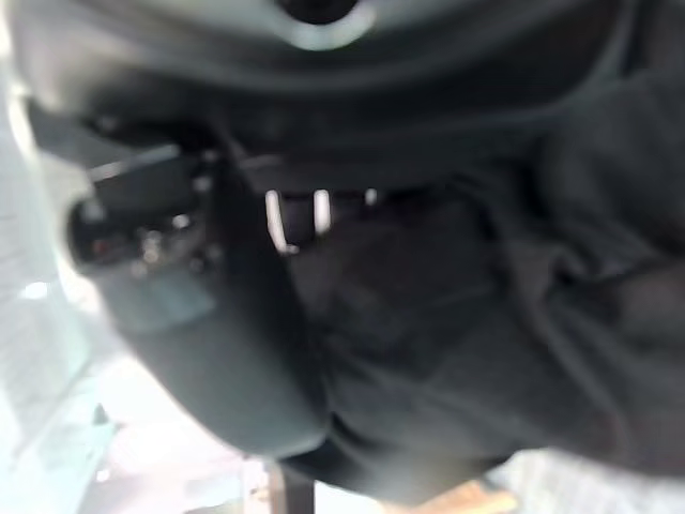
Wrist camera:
Q: checking depth order, the spot at 668,478 or the spot at 429,466 nearer the camera?
A: Going with the spot at 668,478.
Q: Estimate depth: the spot at 576,152. Round it.
A: The camera is 9 centimeters from the spot at 576,152.
Q: Is it more than 10 centimeters from the camera to the spot at 302,357? Return a boolean.
A: False
Q: Depth of the spot at 469,116 from the viewer? Round it.
A: About 8 centimeters from the camera.
Q: How long would a straight line from the spot at 576,152 to the spot at 499,356 be? Round it.
A: approx 6 centimeters
Q: i need the depth for the spot at 499,356
Round it.
A: 8 centimeters, roughly.
Q: The spot at 268,360 — depth? Round it.
A: Roughly 7 centimeters from the viewpoint.
